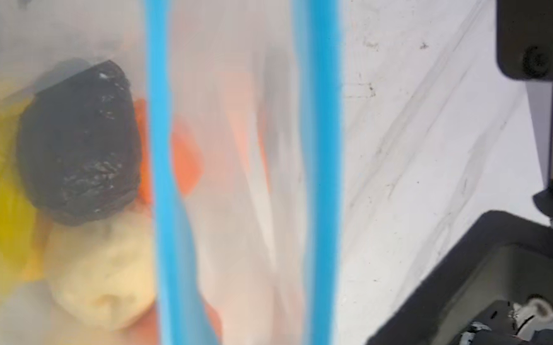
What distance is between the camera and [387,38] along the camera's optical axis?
0.467 metres

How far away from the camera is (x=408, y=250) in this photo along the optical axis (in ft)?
1.585

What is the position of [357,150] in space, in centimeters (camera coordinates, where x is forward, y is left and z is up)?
(44.2, -8.1, 1.9)

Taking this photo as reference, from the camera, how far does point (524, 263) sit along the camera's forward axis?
0.367ft

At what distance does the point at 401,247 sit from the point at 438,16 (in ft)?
0.829

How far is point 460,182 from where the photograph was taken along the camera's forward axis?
0.538 metres

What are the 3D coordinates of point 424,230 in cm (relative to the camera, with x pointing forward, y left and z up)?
(49.7, -16.8, -6.5)

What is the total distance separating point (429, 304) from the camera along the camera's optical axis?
0.319ft

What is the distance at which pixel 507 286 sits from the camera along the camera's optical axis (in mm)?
117

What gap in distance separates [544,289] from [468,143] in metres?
0.472

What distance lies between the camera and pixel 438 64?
51.4cm

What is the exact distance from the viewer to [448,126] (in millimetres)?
524

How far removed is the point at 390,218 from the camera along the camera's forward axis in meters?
0.466

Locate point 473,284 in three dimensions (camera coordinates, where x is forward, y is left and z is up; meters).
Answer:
(0.105, -0.048, -0.026)
